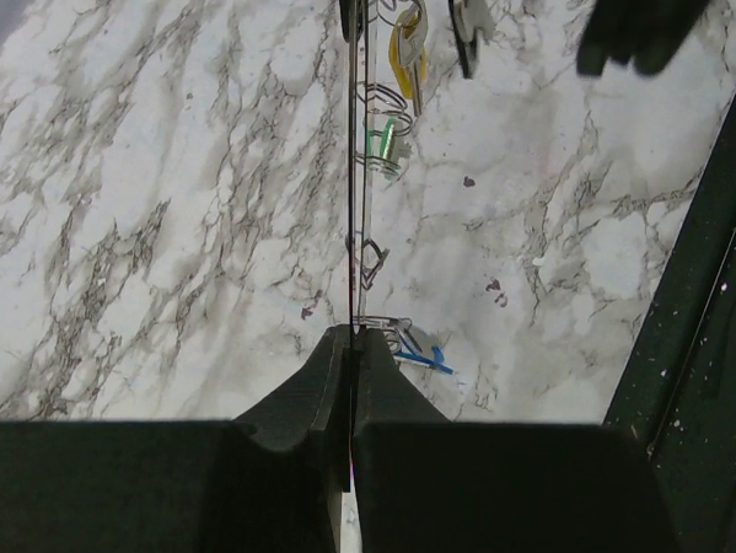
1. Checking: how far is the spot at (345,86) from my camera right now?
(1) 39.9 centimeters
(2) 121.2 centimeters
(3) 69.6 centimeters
(1) 39.9 centimeters
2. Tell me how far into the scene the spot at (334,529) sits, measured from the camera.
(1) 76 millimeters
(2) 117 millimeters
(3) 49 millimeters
(1) 76 millimeters
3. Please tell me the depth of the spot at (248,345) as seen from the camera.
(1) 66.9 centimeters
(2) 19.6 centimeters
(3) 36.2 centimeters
(3) 36.2 centimeters
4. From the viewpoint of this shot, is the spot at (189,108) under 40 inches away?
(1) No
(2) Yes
(2) Yes
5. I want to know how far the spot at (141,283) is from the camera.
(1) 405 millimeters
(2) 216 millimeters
(1) 405 millimeters
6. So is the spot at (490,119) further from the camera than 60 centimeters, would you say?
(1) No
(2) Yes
(1) No
